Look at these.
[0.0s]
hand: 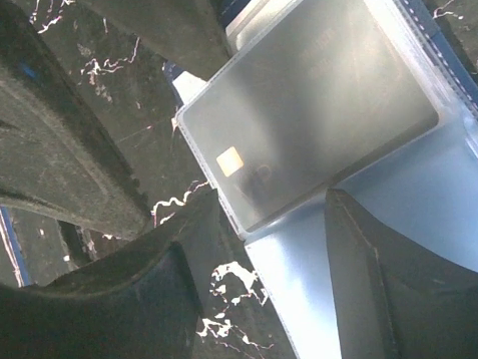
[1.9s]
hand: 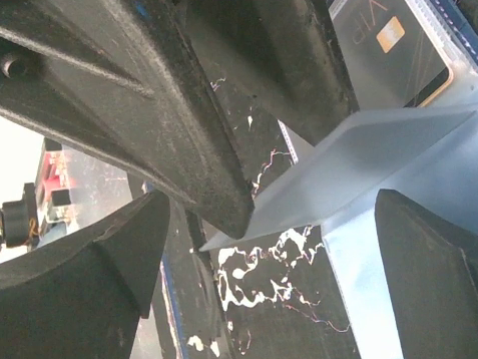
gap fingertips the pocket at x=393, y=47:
74 mm
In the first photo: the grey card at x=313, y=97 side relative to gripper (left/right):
Right
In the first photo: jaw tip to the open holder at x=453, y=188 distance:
64 mm
